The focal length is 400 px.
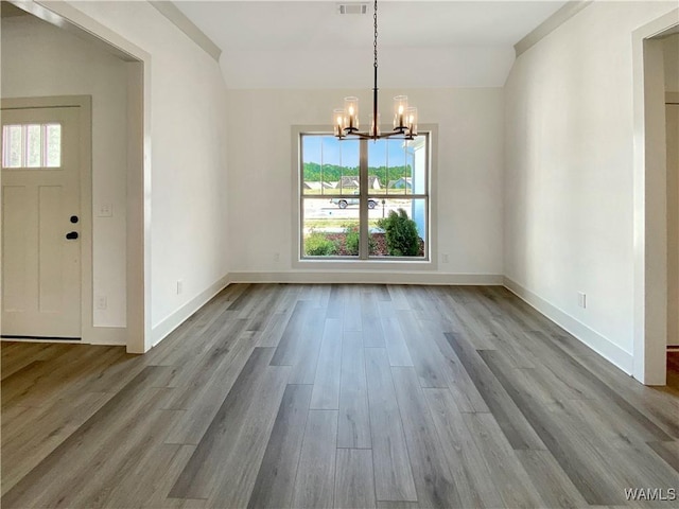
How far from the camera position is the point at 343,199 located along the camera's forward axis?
588 centimetres

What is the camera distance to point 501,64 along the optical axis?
512cm

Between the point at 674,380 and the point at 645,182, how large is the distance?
4.43 feet

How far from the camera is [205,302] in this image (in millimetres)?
4668

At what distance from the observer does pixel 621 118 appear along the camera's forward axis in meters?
2.85

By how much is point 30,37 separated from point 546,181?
194 inches

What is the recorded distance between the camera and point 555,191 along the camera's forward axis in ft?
12.9

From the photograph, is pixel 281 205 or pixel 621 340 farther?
pixel 281 205

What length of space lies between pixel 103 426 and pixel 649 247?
348 centimetres

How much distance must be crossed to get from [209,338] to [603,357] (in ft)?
10.5

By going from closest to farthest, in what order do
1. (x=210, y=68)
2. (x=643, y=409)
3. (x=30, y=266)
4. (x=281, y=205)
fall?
(x=643, y=409)
(x=30, y=266)
(x=210, y=68)
(x=281, y=205)

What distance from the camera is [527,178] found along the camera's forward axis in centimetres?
467

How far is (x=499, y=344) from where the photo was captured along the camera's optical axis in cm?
335

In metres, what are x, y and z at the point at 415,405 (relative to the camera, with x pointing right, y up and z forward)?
(0.45, -0.89, 2.34)

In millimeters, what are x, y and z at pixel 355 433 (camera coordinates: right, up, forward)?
(85, -926, 2051)

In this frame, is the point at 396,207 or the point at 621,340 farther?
the point at 396,207

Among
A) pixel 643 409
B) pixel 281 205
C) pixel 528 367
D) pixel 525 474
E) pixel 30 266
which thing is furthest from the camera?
pixel 281 205

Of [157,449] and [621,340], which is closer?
[157,449]

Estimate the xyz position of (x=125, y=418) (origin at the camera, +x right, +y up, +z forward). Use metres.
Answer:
(-1.18, -0.91, 2.19)

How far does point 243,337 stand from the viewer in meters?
3.52

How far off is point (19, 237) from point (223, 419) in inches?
106

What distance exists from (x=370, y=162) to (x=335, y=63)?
1412 mm

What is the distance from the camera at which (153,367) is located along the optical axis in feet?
9.48
